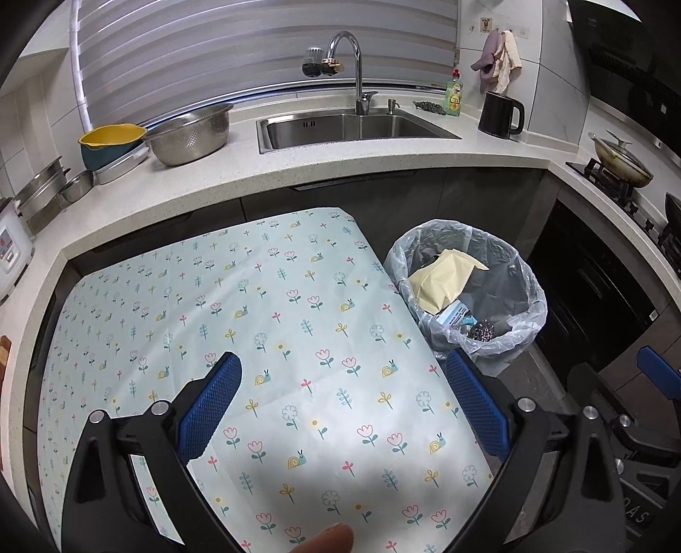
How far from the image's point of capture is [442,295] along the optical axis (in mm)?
370

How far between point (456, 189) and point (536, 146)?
1.822ft

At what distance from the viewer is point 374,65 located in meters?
0.831

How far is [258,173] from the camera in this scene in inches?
17.98

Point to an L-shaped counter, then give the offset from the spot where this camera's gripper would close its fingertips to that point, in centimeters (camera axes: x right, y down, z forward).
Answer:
(383, 166), offset (9.0, -27.1, 39.5)

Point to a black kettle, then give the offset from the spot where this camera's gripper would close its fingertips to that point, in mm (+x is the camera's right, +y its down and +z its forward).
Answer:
(498, 115), offset (555, -603, 543)

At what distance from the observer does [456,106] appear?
0.860 metres

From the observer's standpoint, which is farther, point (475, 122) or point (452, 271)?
point (475, 122)

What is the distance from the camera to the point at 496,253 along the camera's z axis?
41.7cm

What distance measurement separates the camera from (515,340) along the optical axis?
0.274 m

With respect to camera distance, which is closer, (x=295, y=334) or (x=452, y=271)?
(x=295, y=334)

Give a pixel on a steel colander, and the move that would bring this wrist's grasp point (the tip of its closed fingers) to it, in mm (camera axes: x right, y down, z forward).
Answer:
(190,132), offset (-364, -380, 353)

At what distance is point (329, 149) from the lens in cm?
53.5

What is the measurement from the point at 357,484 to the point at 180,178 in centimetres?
63.6

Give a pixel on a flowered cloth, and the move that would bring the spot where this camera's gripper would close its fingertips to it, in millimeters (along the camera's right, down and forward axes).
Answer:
(256, 306), offset (-110, 4, 195)

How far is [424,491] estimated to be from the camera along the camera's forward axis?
17.2cm

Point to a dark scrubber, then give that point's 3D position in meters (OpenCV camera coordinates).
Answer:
(481, 329), at (0.233, 0.088, 0.387)

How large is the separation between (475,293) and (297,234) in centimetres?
37.3

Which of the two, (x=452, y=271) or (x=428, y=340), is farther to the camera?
(x=452, y=271)

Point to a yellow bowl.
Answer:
(108, 136)

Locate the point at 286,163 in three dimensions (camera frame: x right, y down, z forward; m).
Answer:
(-0.111, -0.228, 0.486)

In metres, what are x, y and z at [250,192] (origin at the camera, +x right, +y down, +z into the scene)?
(-0.179, -0.163, 0.475)

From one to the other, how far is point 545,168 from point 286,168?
885mm
